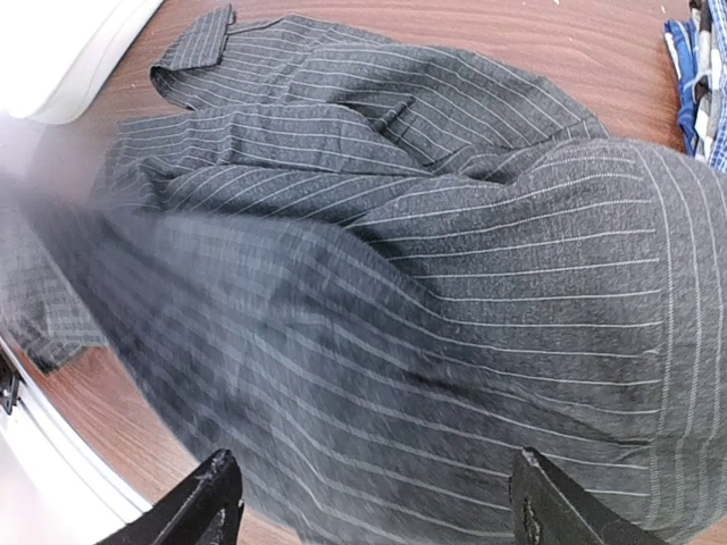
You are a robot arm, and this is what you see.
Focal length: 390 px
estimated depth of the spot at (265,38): 0.345 metres.
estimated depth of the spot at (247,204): 0.265 metres.
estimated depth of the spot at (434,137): 0.260 metres.
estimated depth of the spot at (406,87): 0.264 metres.
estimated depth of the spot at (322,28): 0.327 metres.
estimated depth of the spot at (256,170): 0.263 metres.
